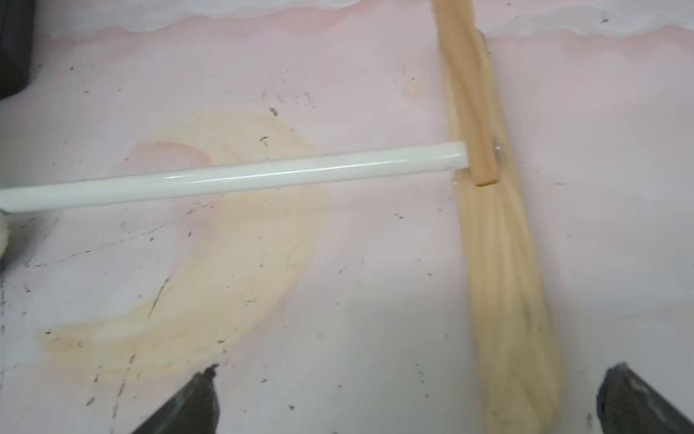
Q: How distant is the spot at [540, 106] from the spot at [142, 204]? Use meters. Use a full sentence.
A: As the crow flies, the spot at [142, 204] to the spot at [540, 106] is 0.23 m.
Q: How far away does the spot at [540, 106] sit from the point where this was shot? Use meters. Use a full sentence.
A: The spot at [540, 106] appears at a camera distance of 0.21 m.
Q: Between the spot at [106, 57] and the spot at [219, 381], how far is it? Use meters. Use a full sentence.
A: The distance separating the spot at [219, 381] and the spot at [106, 57] is roughly 0.27 m.
